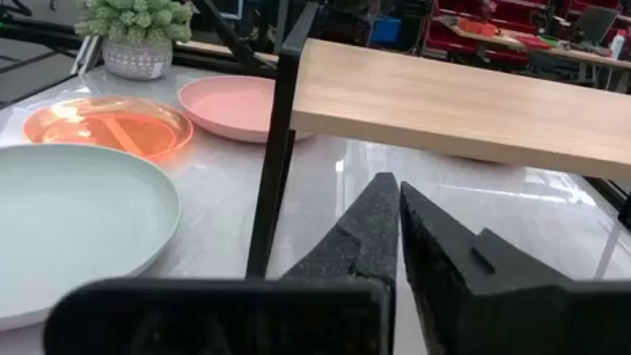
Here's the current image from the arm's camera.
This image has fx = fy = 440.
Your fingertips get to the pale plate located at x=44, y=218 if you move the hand 0.239 m to the left, 0.133 m down and 0.183 m forward.
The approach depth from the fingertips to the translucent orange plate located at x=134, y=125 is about 0.352 m.
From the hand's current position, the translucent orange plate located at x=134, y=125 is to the left.
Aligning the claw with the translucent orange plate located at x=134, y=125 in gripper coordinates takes 0.245 m to the left and 0.125 m down.
